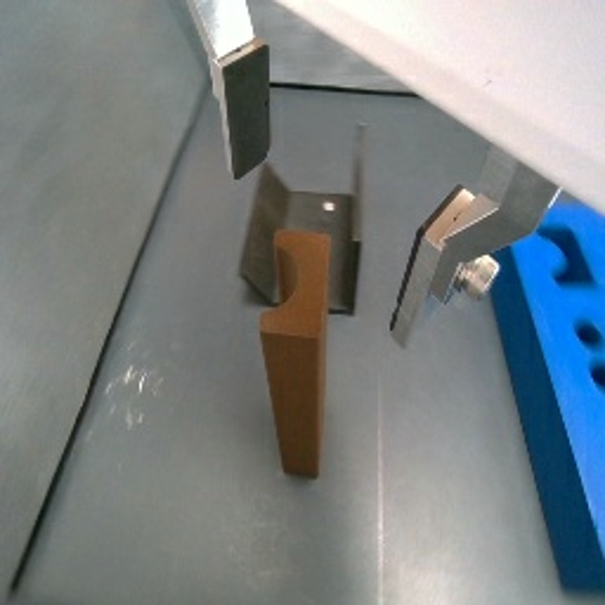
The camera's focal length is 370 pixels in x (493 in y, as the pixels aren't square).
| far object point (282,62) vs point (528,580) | point (282,62) |
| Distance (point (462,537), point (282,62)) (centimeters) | 48.4 |
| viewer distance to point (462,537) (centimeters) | 26.0 |
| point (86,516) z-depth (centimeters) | 27.7 |
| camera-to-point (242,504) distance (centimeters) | 27.6 |
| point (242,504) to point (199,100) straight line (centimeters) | 42.0 |
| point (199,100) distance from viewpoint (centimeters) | 52.0 |
